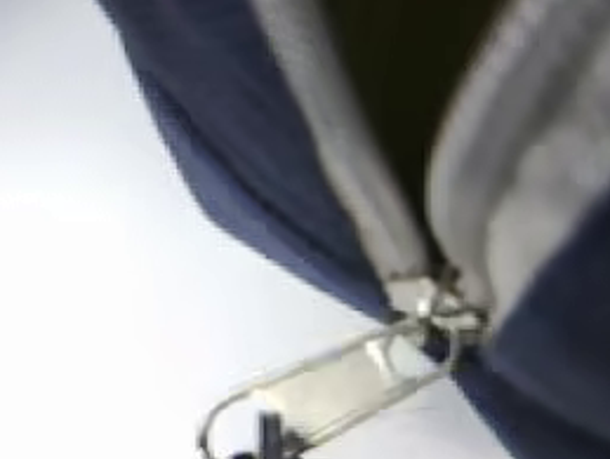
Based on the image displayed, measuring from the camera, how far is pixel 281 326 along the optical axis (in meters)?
0.236

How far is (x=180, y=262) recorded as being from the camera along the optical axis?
24.4cm

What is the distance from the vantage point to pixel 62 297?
24.5 cm

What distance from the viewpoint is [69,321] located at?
24.3 cm

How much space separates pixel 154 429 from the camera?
23.1 centimetres

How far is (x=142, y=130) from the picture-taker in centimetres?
25.8

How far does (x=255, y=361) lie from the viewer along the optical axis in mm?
233

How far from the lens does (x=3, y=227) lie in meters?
0.254

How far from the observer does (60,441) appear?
0.764ft
